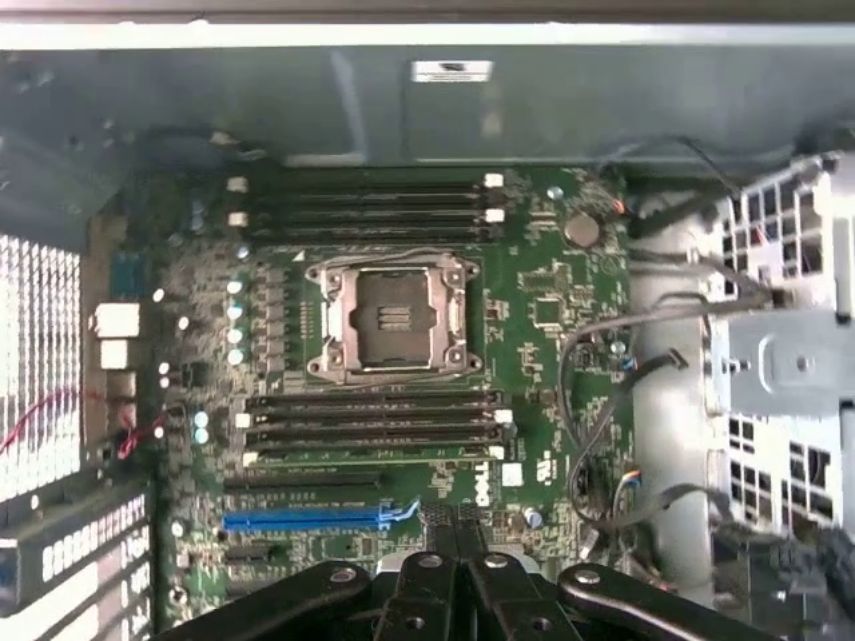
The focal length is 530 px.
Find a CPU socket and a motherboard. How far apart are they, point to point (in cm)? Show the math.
CPU socket: at (393, 307), depth: about 31.4 cm
Motherboard: at (357, 327), depth: about 31.2 cm
Offset across the image: about 2.4 cm
Depth offset = 31.4 - 31.2 = 0.2 cm
Distance = sqrt(offset across the image^2 + depth offset^2) = sqrt(2.4^2 + 0.2^2) = 2.4 cm
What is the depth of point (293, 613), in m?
0.085
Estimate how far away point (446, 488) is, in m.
0.314
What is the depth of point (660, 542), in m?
0.330
